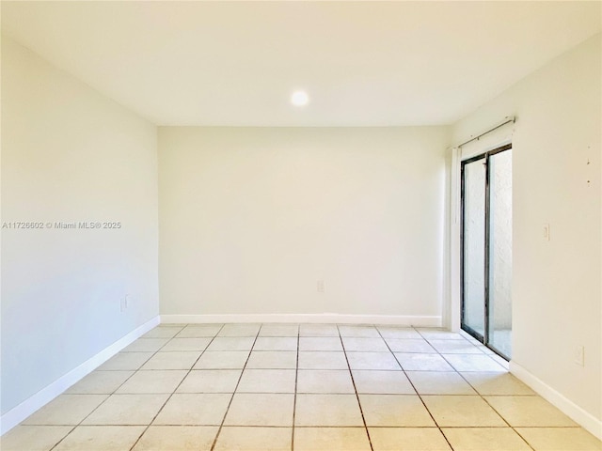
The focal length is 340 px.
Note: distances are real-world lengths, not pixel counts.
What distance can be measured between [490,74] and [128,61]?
97.1 inches

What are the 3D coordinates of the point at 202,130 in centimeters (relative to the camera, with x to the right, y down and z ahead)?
(-111, -108, 383)

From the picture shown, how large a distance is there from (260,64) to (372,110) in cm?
134

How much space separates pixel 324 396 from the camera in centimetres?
228

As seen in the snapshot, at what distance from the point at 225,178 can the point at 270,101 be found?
1217 millimetres

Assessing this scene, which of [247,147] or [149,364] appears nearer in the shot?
[149,364]

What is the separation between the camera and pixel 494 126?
2.84 meters

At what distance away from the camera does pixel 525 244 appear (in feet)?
8.04

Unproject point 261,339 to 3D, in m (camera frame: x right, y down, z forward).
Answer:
(-0.39, 1.13, 3.35)

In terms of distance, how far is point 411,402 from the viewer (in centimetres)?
221

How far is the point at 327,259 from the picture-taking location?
3.86 meters

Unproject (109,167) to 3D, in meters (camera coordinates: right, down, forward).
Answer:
(-1.65, -0.50, 2.93)

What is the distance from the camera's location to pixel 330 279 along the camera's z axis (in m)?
3.87

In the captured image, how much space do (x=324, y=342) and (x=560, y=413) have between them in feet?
5.94

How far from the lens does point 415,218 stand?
3805 mm

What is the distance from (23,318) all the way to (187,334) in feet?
5.40

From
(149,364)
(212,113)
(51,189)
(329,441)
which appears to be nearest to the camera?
(329,441)

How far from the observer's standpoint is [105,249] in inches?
113

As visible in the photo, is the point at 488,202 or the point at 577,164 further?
the point at 488,202

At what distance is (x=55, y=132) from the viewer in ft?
7.53

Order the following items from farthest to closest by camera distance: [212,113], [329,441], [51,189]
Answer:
[212,113] → [51,189] → [329,441]

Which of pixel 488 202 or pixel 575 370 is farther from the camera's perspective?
pixel 488 202

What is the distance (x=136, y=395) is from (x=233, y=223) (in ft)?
6.49
